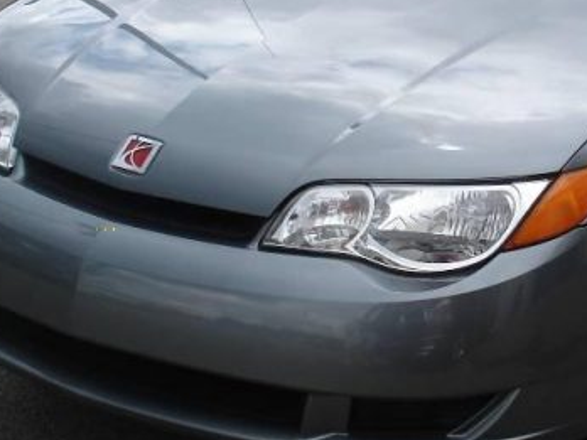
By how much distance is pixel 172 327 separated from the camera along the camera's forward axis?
3.03 metres

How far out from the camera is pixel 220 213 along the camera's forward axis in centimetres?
311

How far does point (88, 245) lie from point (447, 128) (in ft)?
2.42

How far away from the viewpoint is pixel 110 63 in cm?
353

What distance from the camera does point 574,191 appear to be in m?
3.09

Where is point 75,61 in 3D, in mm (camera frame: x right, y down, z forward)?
(-478, -349, 3560)

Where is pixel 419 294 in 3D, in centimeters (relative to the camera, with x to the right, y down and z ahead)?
(23, 14, 297)

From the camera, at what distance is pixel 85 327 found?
3.14 metres

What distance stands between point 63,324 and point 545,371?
940 millimetres

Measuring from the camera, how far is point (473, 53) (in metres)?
3.54

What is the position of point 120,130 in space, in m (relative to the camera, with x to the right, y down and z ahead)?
(-0.35, -0.18, 3.27)

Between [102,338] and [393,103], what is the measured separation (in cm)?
75

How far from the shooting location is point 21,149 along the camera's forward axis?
3.37 m

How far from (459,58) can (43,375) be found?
111 cm

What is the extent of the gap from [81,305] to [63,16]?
3.19 feet

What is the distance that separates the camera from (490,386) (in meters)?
3.03

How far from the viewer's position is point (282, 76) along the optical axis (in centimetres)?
340

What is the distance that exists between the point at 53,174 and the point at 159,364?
46 cm
